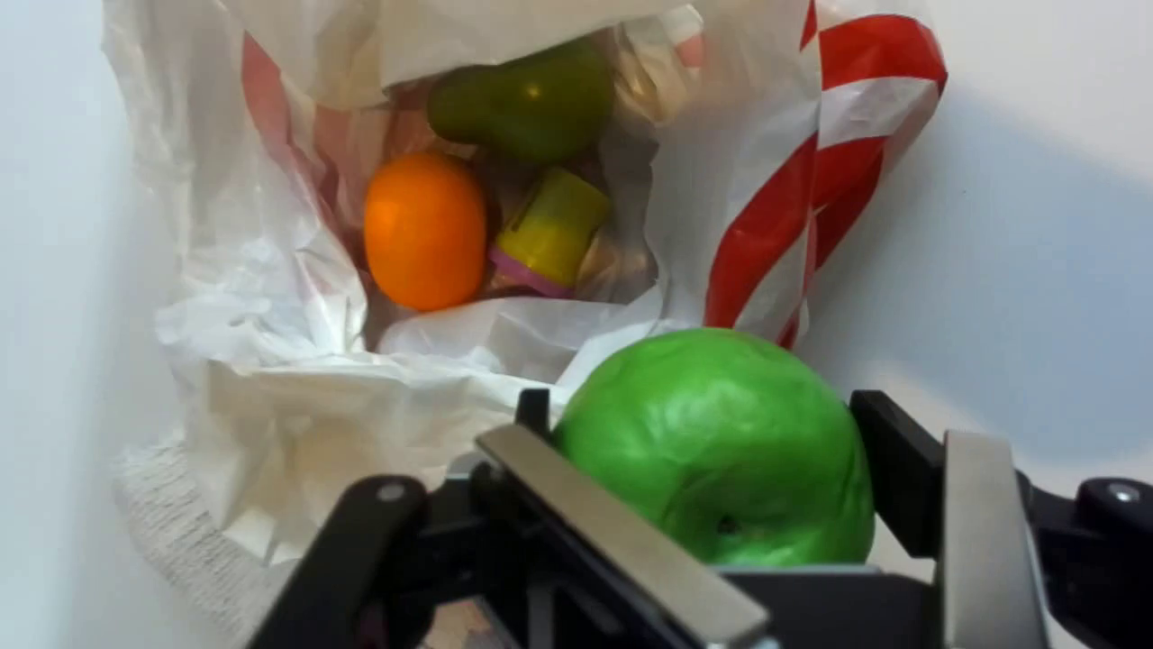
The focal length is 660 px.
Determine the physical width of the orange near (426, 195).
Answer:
6.0cm
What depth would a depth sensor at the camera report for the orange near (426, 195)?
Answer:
32.3cm
